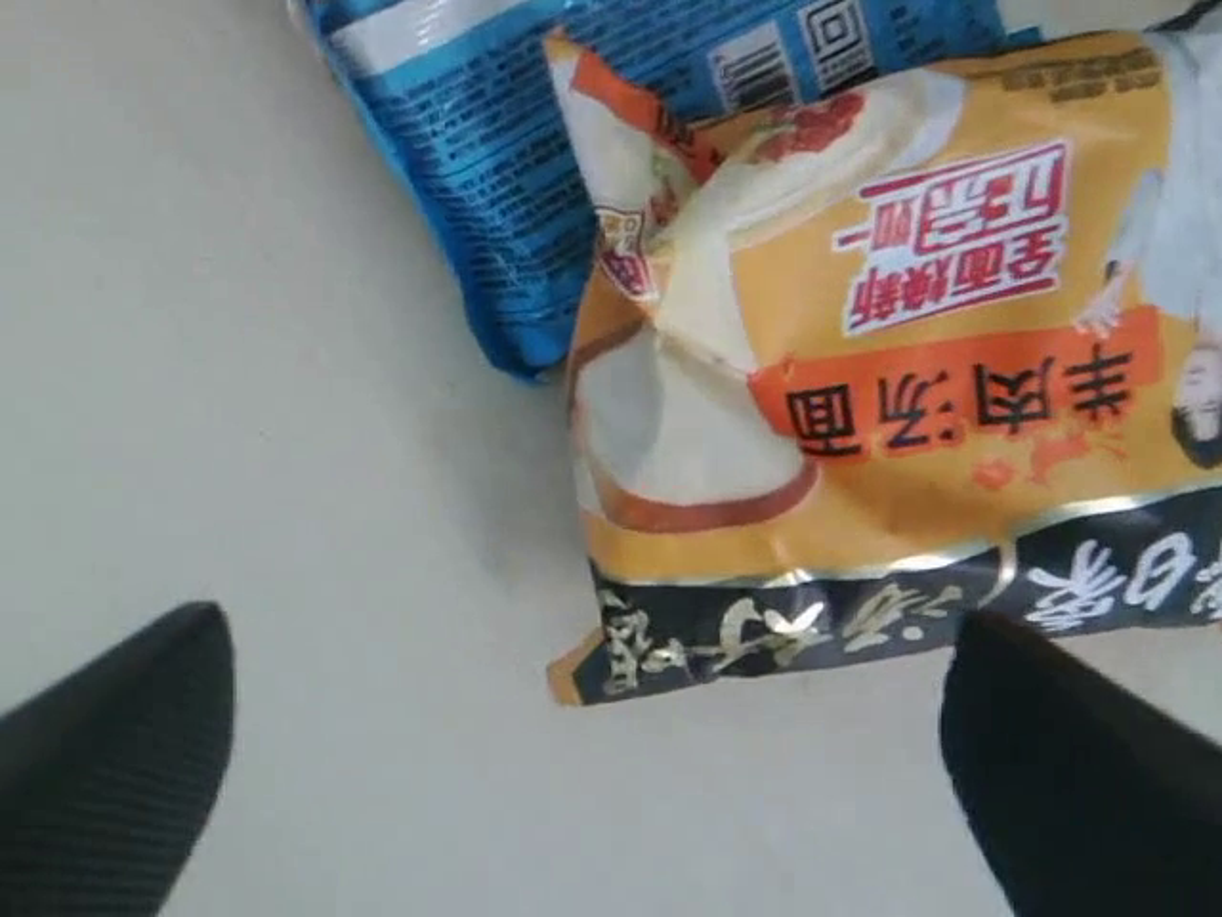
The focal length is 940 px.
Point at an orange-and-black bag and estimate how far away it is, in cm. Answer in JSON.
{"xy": [898, 344], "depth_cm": 18.1}
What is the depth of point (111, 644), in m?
0.225
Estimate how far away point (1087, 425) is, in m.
0.186
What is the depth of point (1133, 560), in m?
0.189
